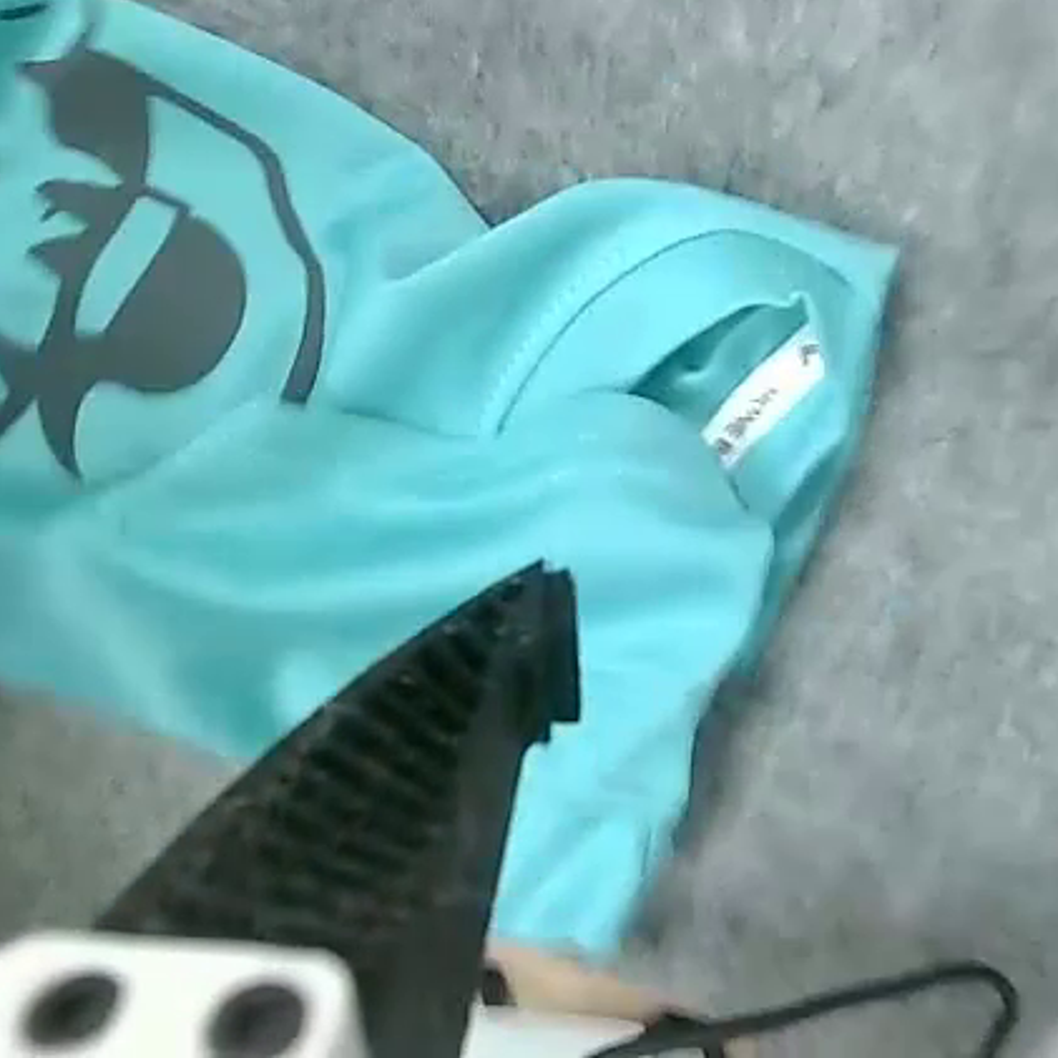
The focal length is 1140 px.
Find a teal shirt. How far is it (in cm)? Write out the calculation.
Pixel: (360, 481)
Edge pixels: (112, 709), (369, 117)
Apparent size = √((369 − 112)² + (709 − 117)²) = 645 px
Real size ≈ 13.7 cm
Depth = focal length × real size ÷ apparent size = 1140 × 13.7 ÷ 645 = 24.2 cm
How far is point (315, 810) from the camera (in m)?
0.091
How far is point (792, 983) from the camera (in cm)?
26.6
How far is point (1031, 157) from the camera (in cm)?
22.9
